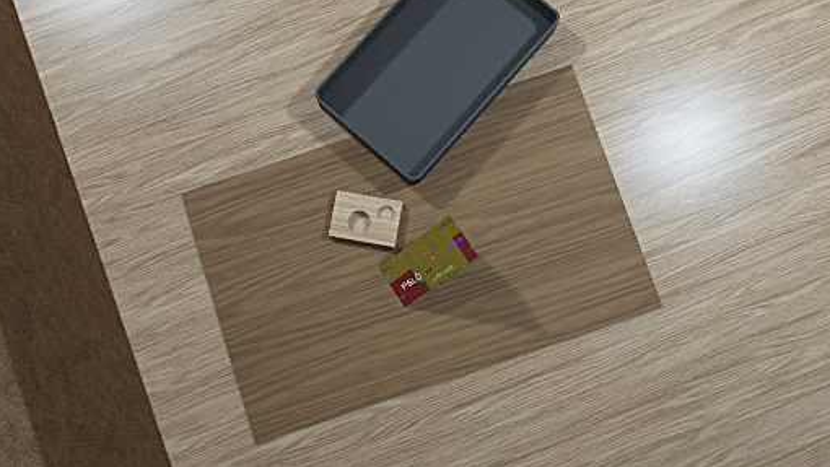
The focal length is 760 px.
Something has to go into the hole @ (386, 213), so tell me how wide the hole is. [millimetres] 18 mm
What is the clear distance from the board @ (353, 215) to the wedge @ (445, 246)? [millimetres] 9 mm
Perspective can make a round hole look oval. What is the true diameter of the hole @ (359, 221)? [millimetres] 25 mm
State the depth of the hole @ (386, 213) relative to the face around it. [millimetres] 3 mm
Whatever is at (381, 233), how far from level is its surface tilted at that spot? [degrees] 0°
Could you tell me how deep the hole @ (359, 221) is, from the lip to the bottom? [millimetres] 7 mm
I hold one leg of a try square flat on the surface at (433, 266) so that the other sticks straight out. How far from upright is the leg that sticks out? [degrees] 42°
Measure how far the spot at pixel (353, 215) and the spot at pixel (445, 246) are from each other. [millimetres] 117 mm
